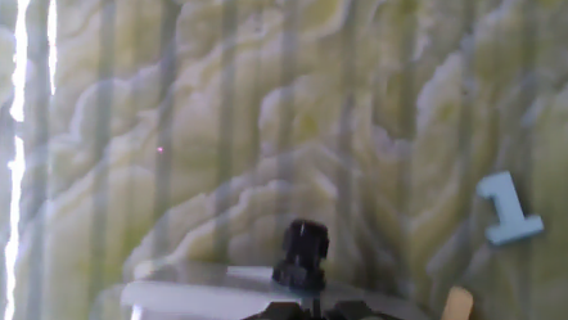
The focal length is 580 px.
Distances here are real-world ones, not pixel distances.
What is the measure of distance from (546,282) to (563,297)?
0.015 m

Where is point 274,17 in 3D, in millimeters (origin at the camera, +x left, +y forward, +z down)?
(6, 386, -95)

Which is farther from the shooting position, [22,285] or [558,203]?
[22,285]

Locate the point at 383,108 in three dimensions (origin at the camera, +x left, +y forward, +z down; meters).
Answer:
(-0.066, 0.381, -0.034)

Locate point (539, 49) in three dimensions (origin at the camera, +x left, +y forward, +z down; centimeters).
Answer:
(-16.9, 37.4, -7.3)

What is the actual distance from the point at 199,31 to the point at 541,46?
0.227m

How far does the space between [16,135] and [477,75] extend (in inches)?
12.08

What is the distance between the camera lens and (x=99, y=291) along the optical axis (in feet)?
1.292

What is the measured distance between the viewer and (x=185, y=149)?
0.390 metres

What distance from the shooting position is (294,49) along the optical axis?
38.5 centimetres

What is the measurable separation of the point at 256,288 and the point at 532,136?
8.16 inches

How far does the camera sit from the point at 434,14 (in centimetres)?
37.9

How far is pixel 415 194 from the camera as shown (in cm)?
37.9

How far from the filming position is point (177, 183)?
39.0 cm

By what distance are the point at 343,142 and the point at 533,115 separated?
0.128 meters

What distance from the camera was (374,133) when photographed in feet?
1.251

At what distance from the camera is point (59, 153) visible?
395 millimetres

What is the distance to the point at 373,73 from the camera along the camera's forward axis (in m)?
0.381

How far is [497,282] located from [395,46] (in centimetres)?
17.0
